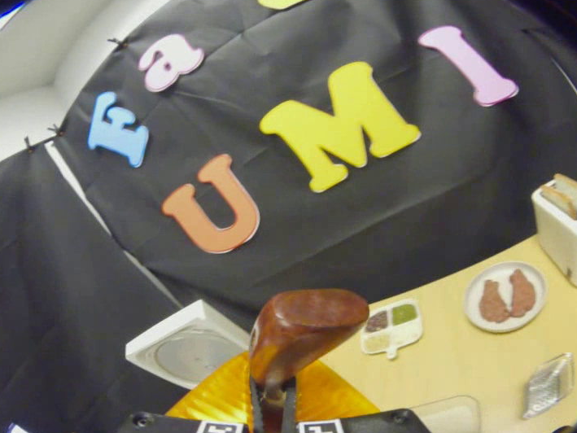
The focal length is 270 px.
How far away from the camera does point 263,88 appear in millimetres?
671

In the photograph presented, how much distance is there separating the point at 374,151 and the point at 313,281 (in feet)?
1.632

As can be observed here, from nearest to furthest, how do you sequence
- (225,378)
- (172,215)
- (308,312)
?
(308,312) → (225,378) → (172,215)

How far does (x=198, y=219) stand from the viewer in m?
0.850

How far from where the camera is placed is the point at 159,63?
69.0 centimetres

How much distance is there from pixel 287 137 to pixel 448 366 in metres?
0.752

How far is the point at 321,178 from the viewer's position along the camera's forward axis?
2.422 feet

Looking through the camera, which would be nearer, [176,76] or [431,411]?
[431,411]

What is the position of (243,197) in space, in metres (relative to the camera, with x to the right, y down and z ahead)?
(-0.137, -0.068, 0.804)

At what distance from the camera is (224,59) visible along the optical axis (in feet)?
2.154

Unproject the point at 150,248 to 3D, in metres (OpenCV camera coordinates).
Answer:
(-0.519, 0.128, 0.892)

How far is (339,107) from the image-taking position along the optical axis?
0.649 meters

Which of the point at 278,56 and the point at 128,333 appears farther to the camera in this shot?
the point at 128,333

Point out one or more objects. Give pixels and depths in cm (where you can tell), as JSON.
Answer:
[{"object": "small divided dish", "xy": [391, 325], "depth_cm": 57.6}, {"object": "plate", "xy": [505, 296]}, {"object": "small clear container", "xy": [548, 384]}, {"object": "toaster", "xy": [572, 229]}]

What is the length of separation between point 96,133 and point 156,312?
865 mm

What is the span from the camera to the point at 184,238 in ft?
2.883

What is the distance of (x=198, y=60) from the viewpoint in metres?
0.669

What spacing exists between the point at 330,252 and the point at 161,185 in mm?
616
